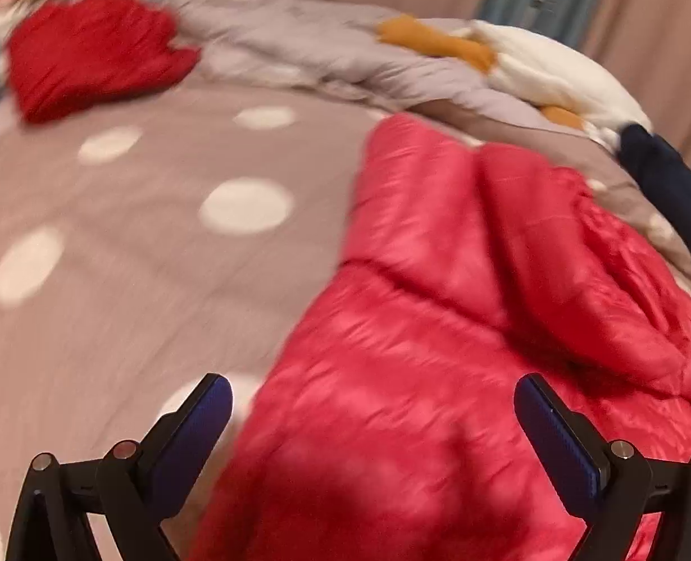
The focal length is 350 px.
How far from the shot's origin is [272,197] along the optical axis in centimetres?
27.4

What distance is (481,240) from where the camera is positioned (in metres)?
0.208

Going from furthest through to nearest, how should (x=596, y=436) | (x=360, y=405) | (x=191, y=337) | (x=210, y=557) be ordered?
(x=191, y=337) > (x=360, y=405) > (x=210, y=557) > (x=596, y=436)

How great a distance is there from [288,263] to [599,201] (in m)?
0.498

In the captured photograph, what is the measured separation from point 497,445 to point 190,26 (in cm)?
87.8

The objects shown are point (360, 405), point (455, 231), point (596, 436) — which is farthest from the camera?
point (455, 231)

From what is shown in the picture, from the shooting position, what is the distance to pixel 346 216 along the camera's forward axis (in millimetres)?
280

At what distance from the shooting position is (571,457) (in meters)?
0.065

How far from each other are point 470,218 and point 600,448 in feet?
0.587

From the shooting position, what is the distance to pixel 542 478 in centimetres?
12.7

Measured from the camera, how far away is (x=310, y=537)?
100mm

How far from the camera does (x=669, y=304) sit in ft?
0.575

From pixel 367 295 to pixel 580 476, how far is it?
0.136m

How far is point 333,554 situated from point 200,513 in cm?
6.3

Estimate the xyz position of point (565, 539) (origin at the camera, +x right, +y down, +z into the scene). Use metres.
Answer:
(0.095, 0.118, 0.099)

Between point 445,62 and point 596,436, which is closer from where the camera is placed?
point 596,436

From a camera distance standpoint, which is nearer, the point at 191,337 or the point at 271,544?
the point at 271,544

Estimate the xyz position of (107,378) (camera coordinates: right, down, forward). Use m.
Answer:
(-0.125, 0.050, 0.146)

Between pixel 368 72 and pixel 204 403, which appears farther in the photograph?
pixel 368 72

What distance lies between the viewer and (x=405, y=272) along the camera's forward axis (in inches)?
7.43

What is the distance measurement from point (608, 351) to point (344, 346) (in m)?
0.134

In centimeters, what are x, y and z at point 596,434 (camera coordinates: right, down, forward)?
(6.5, 4.1, 6.7)

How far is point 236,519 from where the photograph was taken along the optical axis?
4.03 inches
